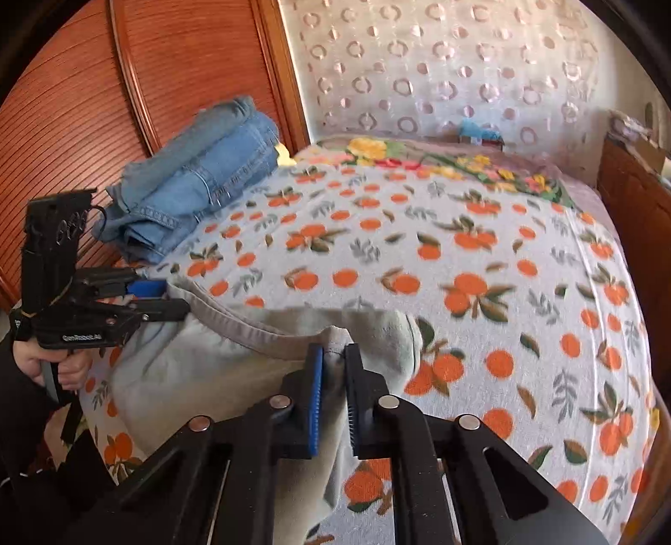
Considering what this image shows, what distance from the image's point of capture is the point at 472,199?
0.270 m

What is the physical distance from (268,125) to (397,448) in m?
0.414

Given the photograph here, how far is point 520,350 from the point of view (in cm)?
13.9

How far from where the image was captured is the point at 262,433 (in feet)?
0.195

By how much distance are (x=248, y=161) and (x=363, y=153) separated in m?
0.894

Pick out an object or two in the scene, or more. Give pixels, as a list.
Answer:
- wooden headboard (123,81)

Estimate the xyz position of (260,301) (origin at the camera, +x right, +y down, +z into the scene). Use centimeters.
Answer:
(-6.2, 2.4, 21.1)

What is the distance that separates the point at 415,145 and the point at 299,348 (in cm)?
128.1

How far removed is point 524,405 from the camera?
112 mm

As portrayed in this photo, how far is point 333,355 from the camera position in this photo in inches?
4.40

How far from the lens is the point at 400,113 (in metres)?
1.675

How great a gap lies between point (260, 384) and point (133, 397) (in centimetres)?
11.4

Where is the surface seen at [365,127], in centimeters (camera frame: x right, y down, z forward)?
(24.4, -117.8, 188.2)

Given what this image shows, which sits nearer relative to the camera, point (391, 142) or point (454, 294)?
point (454, 294)

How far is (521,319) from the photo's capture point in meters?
0.154

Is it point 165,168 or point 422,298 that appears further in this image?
point 165,168

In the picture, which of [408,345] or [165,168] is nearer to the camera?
[408,345]

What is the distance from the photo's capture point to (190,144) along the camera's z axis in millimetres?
259
